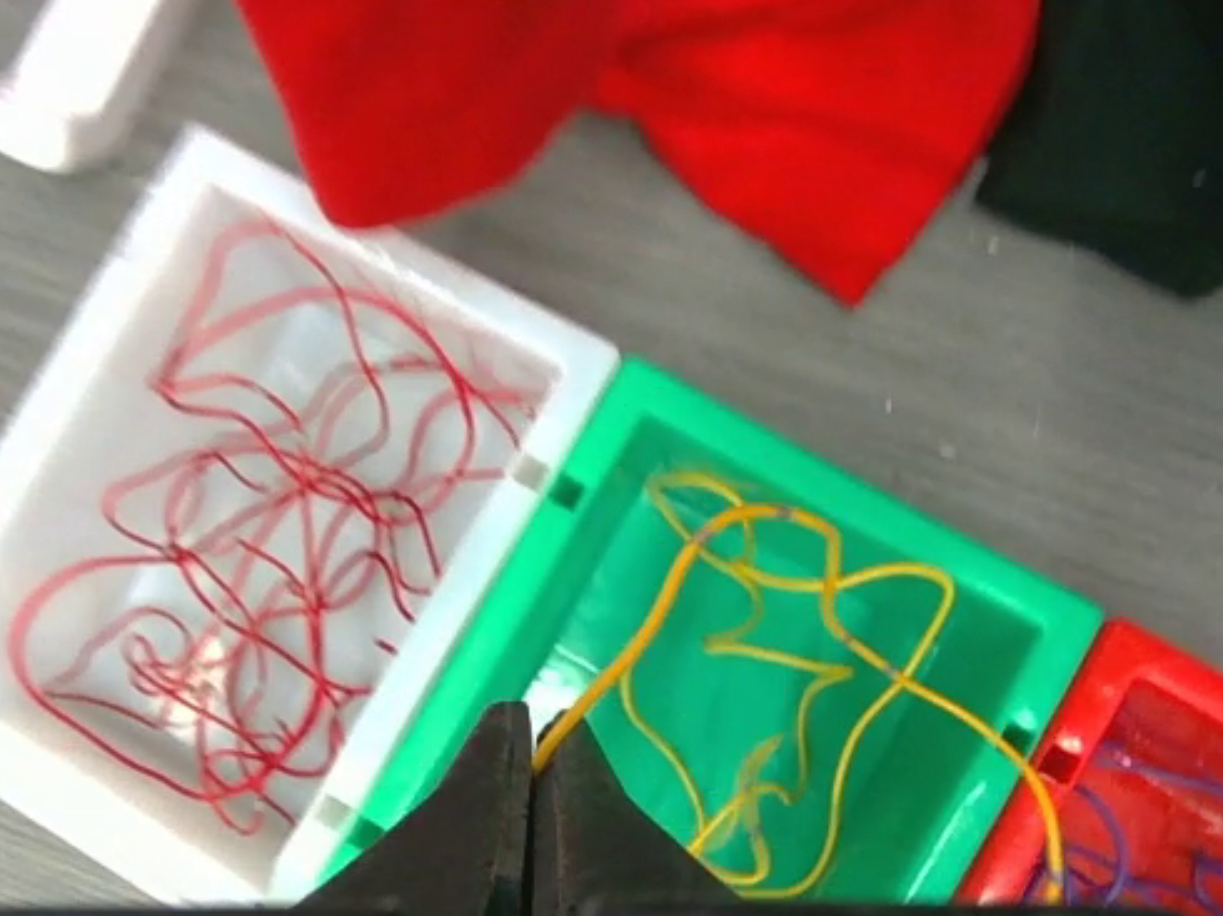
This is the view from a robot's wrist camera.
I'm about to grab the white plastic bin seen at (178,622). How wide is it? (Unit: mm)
120 mm

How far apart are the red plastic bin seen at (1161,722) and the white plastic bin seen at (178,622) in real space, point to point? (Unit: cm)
26.7 cm

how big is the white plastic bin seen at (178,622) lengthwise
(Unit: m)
0.180 m

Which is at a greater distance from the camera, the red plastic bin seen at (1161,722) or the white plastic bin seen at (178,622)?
the white plastic bin

